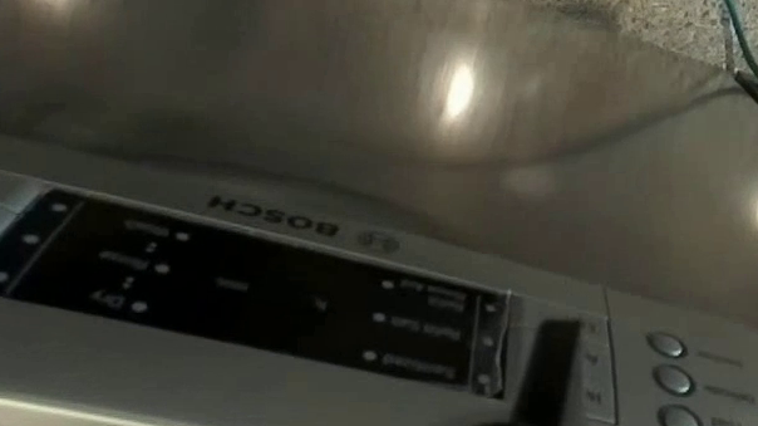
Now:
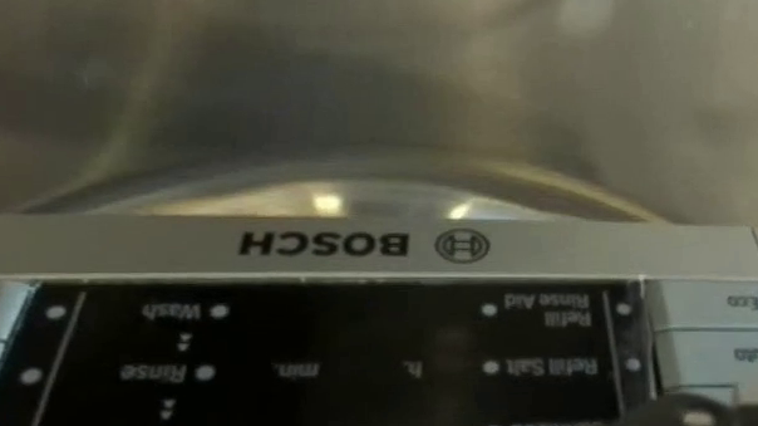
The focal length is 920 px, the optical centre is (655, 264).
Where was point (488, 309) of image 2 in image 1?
[387, 284]
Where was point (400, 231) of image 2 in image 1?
[334, 223]
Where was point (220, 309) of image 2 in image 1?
[183, 235]
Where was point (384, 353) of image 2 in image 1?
[300, 289]
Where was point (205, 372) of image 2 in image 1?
[162, 268]
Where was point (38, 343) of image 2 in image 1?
[41, 221]
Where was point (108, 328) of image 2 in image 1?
[96, 226]
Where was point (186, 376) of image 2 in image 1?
[147, 267]
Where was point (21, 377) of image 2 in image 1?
[24, 238]
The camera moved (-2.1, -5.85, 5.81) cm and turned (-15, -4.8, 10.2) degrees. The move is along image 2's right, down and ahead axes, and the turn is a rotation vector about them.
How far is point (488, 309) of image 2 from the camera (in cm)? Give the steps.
Same point in image 1: (387, 284)
Lens distortion: small
Corrected for the turn = (387, 284) rotated by (15, 4.8, -10.2) degrees = (450, 83)
Disparity in y = 83 − 309 = -226 px
Pixels from centre = 83 − 264 = -181 px
Depth = (focal length × move down − pixels from centre × move ahead) / disparity = (920 × (-5.85) − (-181) × 5.81) / (-226) = (-5382 − (-1051.61)) / (-226) = -4330.39 / (-226) = 19.2 cm
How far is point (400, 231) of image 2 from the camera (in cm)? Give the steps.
Same point in image 1: (334, 223)
Lens distortion: small
Corrected for the turn = (334, 223) rotated by (15, 4.8, -10.2) degrees = (384, 32)
Disparity in y = 32 − 231 = -199 px
Pixels from centre = 32 − 264 = -232 px
Depth = (focal length × move down − pixels from centre × move ahead) / disparity = (920 × (-5.85) − (-232) × 5.81) / (-199) = (-5382 − (-1347.92)) / (-199) = -4034.08 / (-199) = 20.3 cm
